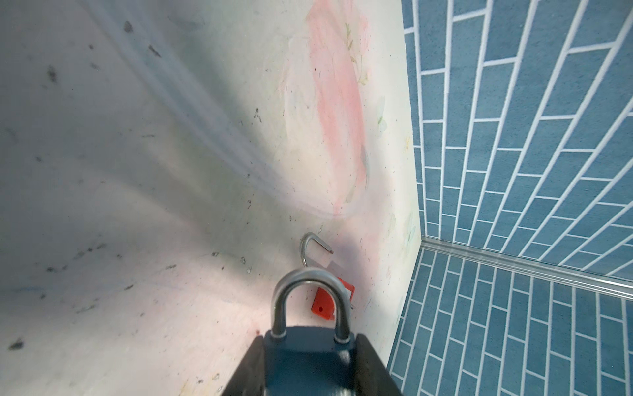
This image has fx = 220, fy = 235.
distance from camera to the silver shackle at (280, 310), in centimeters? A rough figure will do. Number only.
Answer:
9
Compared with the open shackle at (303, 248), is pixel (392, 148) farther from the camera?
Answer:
yep
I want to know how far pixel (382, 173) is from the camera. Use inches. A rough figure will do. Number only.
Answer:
13
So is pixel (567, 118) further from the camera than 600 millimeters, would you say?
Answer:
nope
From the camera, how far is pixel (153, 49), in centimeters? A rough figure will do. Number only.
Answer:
9
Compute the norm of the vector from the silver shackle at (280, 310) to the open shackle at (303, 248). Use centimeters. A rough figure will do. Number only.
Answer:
10
